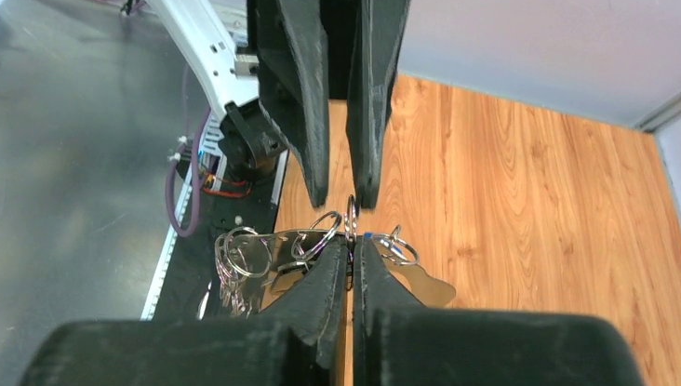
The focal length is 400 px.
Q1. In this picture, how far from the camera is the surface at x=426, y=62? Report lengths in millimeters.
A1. ~762 millimeters

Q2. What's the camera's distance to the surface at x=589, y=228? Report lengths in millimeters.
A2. ~653 millimeters

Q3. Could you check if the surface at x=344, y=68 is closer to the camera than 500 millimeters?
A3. yes

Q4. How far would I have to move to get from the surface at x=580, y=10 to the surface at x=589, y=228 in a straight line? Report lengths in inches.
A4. ~13.9 inches

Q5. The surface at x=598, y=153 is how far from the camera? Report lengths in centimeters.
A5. ~73.5 centimeters

